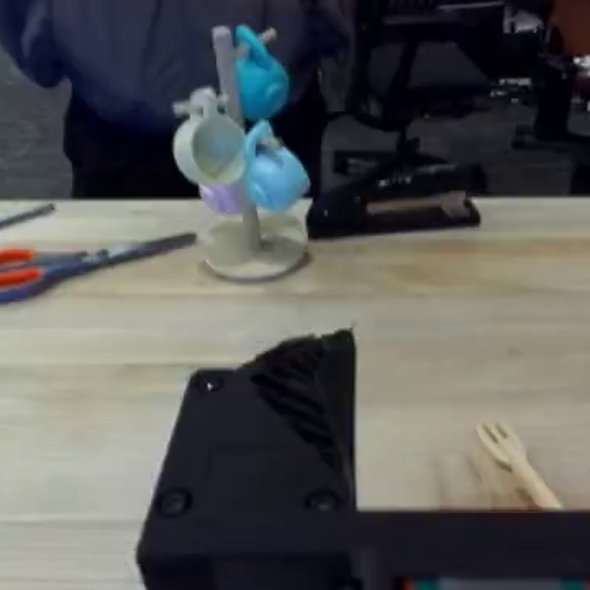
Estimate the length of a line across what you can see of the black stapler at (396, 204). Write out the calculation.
Actual size ~ 6.2 cm
Edges: (393, 171), (399, 232)
Apparent size = sqrt((399 - 393)**2 + (232 - 171)**2) = 61 px
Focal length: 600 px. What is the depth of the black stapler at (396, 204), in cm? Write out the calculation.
Distance from the camera = focal length * actual size / apparent size = 600 * 6.2 / 61 = 61.0 cm
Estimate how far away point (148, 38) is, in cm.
76.1
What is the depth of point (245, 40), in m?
0.505
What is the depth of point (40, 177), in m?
2.466
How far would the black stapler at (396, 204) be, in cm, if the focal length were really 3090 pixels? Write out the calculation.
Distance from the camera = focal length * actual size / apparent size = 3090 * 6.2 / 61 = 314.1 cm
